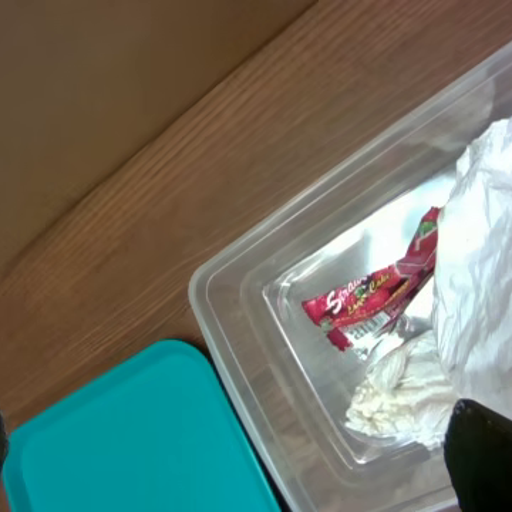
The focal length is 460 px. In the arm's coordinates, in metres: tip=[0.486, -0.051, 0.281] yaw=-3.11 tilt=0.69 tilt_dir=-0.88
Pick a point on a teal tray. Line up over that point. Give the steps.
Teal tray: pixel (137, 447)
Where the gripper would land: (392, 334)
Offset right in the picture ≈ -0.241 m
Offset up in the picture ≈ -0.120 m
Picture right, in the arm's axes = (cos(yaw), sin(yaw)) = (cos(-3.11), sin(-3.11)) = (-1.000, -0.032)
Picture up, in the arm's axes = (-sin(yaw), cos(yaw)) = (0.032, -1.000)
Move = offset right * picture right + offset up * picture up = -0.241 * (-1.000, -0.032) + (-0.120) * (0.032, -1.000) = (0.237, 0.128) m
New position = tip + move = (0.486, -0.051) + (0.237, 0.128) = (0.723, 0.077) m
Length of the move = sqrt(0.237^2 + 0.128^2) = 0.269 m
Already lined up (within 0.02 m)? 0.269 >= 0.02, so no
